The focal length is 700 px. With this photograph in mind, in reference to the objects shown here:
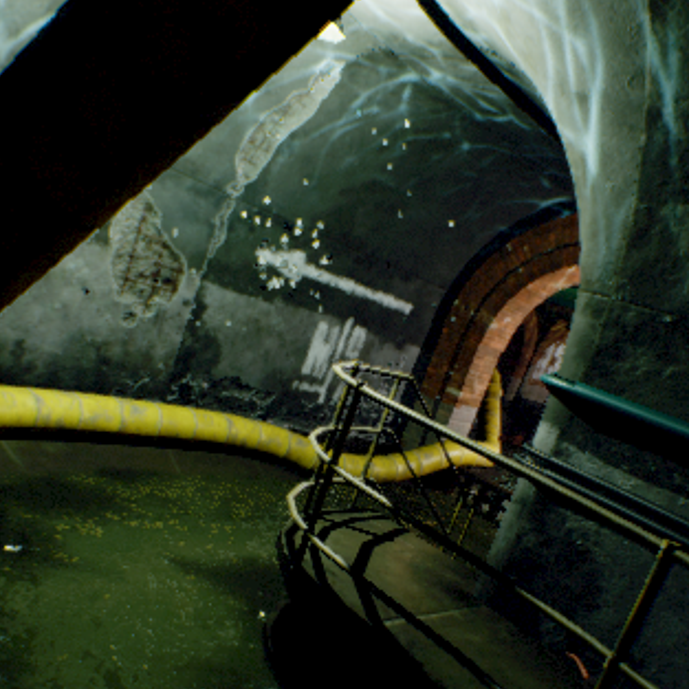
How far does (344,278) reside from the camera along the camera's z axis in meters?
9.54

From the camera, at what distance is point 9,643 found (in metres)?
4.16

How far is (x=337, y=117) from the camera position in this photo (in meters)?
7.81

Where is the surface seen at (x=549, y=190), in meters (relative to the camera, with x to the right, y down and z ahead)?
(2.63, -1.89, 9.44)

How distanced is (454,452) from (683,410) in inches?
266

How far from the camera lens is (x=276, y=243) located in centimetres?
863

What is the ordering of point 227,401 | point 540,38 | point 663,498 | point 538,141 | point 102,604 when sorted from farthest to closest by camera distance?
1. point 227,401
2. point 538,141
3. point 102,604
4. point 540,38
5. point 663,498

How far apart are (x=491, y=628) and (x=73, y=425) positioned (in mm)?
4541

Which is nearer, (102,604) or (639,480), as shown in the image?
(639,480)

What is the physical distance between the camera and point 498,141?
8291mm

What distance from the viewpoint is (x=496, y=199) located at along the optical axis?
9689mm

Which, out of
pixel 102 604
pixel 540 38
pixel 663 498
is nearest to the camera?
pixel 663 498

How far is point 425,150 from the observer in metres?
8.53

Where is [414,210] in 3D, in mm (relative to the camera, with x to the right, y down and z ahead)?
(917, -1649, 9475)

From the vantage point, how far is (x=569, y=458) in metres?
4.57

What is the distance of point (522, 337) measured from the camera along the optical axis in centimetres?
3210

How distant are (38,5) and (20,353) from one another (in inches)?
114

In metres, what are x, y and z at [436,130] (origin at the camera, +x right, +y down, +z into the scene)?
(1.02, -2.25, 8.18)

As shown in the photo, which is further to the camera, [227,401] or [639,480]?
[227,401]

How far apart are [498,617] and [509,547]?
493mm

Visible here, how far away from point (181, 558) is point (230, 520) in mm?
1303

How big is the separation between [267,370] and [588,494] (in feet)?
18.0

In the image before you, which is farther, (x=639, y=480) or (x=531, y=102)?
(x=531, y=102)
